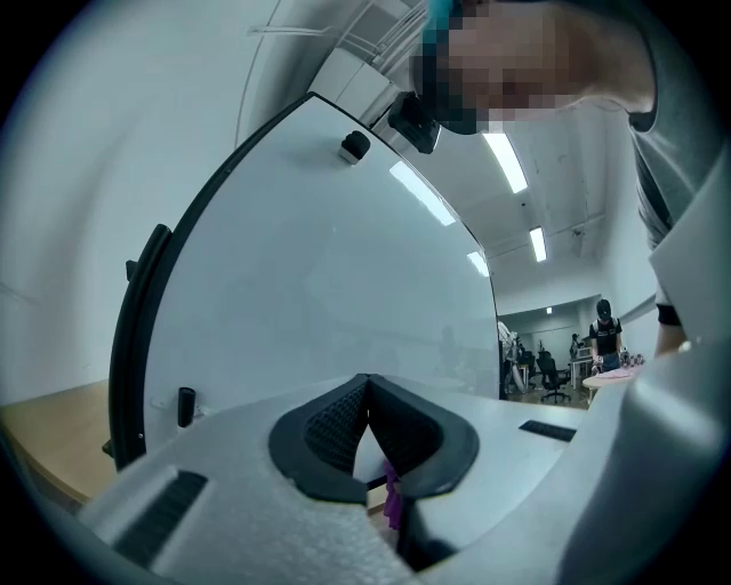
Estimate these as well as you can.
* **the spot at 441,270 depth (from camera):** 476 mm
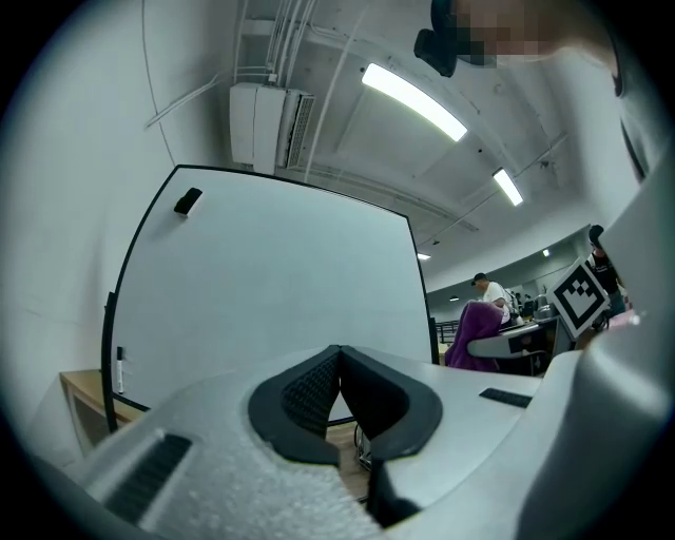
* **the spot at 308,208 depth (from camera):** 601 mm
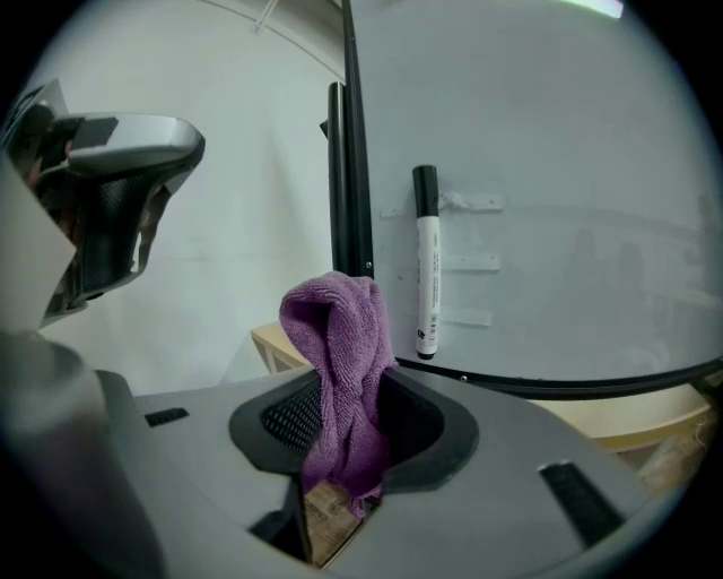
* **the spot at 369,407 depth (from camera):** 90 mm
